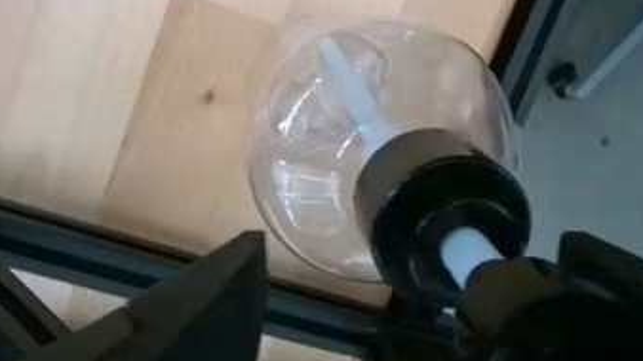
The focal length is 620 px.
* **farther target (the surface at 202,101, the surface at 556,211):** surface at 556,211
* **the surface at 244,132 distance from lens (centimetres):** 27
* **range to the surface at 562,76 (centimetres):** 106
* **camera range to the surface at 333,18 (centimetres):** 26
